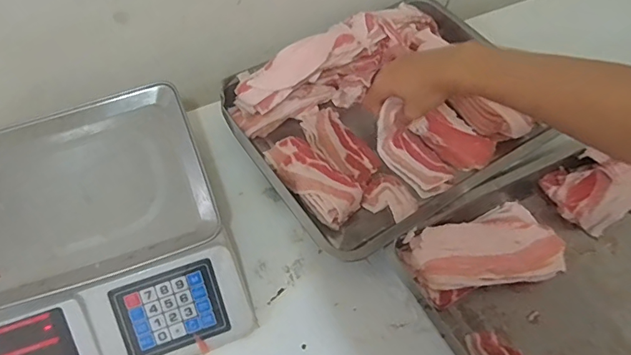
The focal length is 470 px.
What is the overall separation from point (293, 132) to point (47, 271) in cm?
39.6

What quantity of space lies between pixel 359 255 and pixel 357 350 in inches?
4.31

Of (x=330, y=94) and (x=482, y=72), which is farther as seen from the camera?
(x=330, y=94)

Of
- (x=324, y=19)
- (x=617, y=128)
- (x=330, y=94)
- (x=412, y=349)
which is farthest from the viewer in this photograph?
(x=324, y=19)

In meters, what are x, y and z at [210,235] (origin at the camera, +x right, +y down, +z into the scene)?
(-0.118, 0.064, 0.504)

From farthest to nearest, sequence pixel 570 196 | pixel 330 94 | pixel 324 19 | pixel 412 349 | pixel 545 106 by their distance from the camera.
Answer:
1. pixel 324 19
2. pixel 330 94
3. pixel 570 196
4. pixel 412 349
5. pixel 545 106

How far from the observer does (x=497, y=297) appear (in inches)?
24.23

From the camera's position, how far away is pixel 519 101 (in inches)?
20.39

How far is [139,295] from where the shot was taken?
19.73 inches

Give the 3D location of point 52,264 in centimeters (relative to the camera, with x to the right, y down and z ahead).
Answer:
(-28.5, 9.5, 47.0)

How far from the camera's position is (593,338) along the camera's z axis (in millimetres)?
600

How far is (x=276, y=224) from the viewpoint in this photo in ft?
2.096

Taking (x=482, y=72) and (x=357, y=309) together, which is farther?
(x=357, y=309)

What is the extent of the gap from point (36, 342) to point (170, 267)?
0.160 metres

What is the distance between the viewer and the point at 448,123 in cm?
74.7

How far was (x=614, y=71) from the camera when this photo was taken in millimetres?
465

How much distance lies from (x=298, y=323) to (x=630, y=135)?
37.9cm

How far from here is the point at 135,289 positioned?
50.1 centimetres

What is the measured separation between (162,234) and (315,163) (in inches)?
9.18

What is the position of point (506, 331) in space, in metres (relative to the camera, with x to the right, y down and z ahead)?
(0.218, 0.180, 0.594)

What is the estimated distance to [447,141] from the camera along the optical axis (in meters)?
0.727

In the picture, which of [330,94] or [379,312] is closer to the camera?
[379,312]

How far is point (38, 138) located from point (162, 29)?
0.836ft
